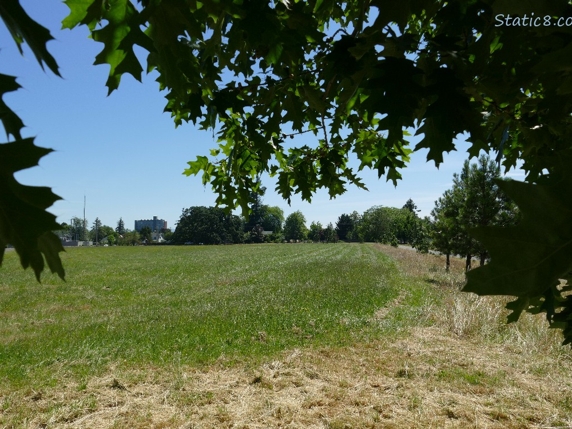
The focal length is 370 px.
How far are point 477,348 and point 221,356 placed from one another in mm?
5182

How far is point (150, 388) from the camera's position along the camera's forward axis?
553cm

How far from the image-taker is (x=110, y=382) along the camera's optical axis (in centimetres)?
566

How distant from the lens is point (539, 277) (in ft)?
2.12

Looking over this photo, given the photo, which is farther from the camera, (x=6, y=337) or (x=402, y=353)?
(x=6, y=337)

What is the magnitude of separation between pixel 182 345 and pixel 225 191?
14.7 feet

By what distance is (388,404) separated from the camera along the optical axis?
16.7ft

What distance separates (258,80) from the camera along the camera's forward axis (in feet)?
9.82

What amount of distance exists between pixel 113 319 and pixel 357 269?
52.6ft

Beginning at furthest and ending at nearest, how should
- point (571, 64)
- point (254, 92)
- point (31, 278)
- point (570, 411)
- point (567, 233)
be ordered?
1. point (31, 278)
2. point (570, 411)
3. point (254, 92)
4. point (571, 64)
5. point (567, 233)

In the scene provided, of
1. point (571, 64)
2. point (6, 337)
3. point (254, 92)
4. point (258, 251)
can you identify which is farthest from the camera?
point (258, 251)

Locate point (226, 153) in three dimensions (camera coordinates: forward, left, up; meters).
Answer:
(4.52, 0.72, 0.74)

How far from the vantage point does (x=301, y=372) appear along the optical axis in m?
6.17

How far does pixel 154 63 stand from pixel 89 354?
23.4 feet

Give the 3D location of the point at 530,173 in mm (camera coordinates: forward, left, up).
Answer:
(2855, -1863, 311)

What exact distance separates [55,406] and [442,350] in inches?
258

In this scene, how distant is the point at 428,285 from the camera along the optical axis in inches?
651

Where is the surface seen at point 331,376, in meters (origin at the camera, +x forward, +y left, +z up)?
(6.04, -0.74, -2.63)

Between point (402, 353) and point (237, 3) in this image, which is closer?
point (237, 3)

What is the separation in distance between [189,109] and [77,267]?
26.2 m

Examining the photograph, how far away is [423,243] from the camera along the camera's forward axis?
102 ft

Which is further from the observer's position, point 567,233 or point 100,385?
point 100,385

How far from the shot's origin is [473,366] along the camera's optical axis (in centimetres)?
652
